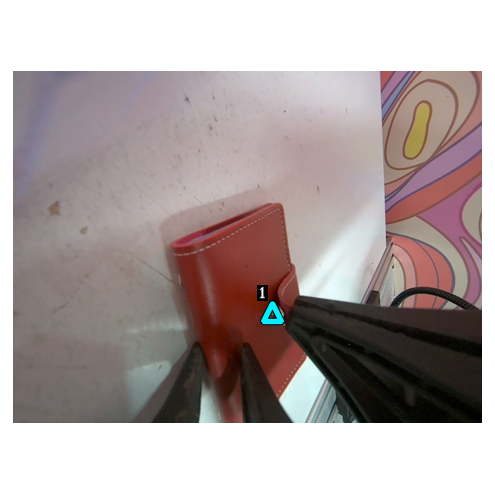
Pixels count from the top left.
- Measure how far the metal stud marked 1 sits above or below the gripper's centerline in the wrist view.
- 0.007 m up
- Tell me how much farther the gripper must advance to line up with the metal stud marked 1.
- 0.021 m
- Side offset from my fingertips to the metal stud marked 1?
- 0.029 m right
